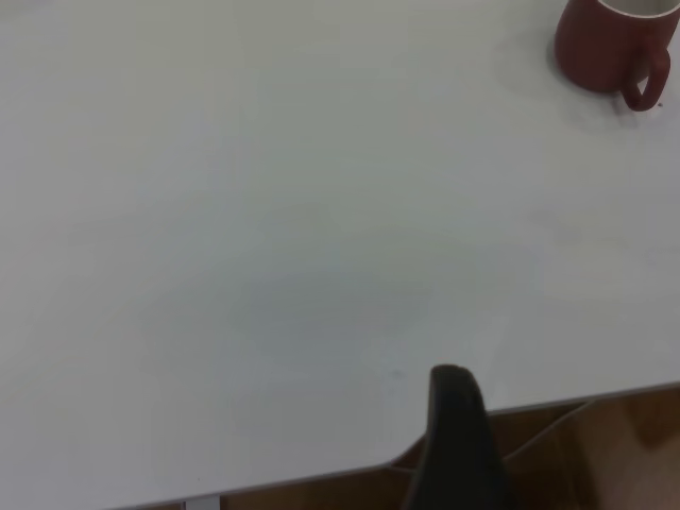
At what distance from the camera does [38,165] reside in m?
0.57

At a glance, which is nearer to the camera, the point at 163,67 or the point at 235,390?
the point at 235,390

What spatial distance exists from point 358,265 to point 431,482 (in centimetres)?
43.8

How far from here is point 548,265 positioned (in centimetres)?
52.4

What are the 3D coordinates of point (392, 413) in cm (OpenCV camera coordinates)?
(3.3, 11.0, 47.4)

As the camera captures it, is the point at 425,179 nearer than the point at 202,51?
Yes

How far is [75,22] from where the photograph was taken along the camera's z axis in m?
0.64

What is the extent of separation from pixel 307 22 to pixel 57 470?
448 millimetres

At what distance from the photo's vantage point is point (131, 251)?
0.53m

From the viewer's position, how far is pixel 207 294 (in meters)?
0.51

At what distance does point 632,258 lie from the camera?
0.53 meters

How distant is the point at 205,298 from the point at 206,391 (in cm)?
7.5

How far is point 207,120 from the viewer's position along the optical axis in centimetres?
58.6

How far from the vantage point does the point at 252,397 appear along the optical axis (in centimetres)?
48.0

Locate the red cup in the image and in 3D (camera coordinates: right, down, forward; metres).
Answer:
[606, 47], at (0.214, -0.179, 0.545)

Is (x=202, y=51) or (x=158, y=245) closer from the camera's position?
(x=158, y=245)

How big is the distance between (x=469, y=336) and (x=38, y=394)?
0.32 meters

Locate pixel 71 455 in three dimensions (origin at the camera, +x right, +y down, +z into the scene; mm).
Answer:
(-194, 136, 463)
